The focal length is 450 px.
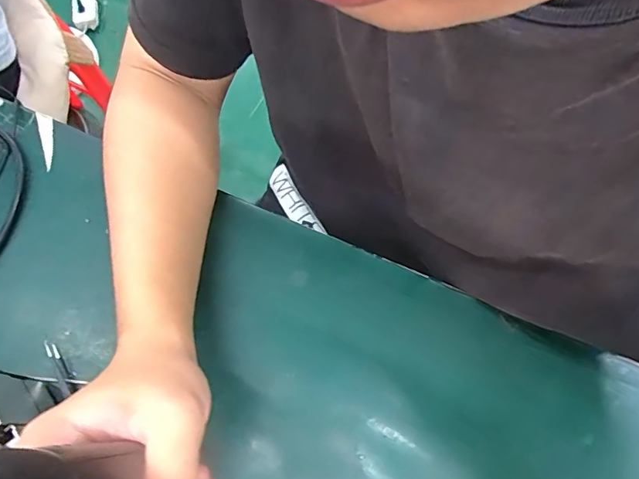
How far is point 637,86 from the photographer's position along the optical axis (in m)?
0.183

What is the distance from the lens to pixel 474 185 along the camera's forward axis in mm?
256

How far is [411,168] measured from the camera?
282 millimetres

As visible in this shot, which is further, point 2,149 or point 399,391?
point 2,149

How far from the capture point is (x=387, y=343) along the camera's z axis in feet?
1.097

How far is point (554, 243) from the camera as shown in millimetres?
232

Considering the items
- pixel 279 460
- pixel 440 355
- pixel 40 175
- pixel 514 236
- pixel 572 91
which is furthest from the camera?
pixel 40 175

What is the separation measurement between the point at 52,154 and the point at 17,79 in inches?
18.26

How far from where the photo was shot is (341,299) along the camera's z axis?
1.140 feet

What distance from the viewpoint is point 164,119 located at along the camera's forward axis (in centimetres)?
32.0

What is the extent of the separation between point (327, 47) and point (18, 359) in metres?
0.307

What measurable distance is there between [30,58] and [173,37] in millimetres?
619

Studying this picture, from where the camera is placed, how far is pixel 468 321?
33.1 cm

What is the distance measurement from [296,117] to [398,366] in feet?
0.655

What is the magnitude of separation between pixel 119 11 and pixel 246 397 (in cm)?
156.4

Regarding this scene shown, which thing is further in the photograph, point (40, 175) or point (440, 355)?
point (40, 175)

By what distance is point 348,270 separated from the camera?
1.162 ft

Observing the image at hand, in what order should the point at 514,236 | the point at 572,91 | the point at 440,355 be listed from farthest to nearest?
the point at 440,355
the point at 514,236
the point at 572,91

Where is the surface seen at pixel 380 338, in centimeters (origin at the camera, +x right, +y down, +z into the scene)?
(4.5, 7.5, 33.6)

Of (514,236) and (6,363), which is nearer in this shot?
(514,236)

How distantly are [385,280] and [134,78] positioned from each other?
0.243 m

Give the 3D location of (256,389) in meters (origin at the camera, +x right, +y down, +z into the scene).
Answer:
(-0.046, 0.110, 0.314)

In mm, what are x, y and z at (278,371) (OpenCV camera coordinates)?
(-31, 99, 321)
